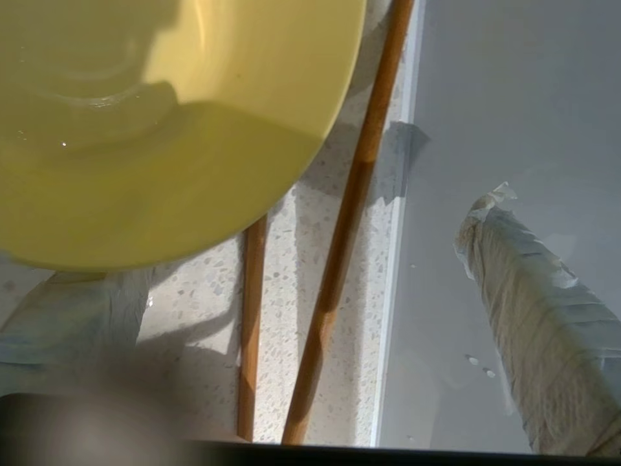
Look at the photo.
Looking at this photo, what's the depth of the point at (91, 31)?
11.2 cm
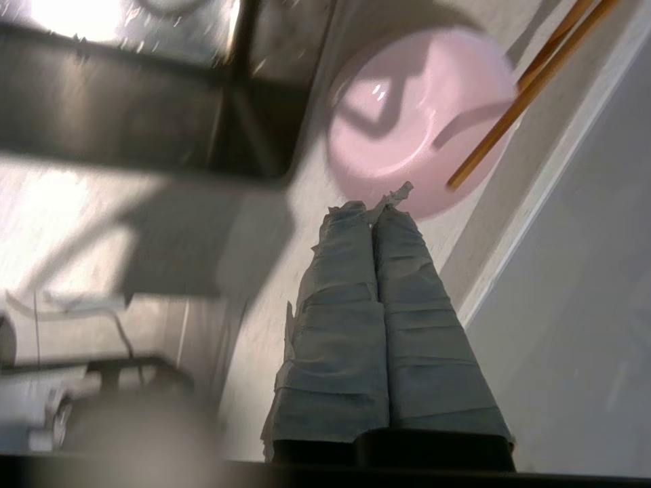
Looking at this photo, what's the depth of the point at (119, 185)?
26.6 cm
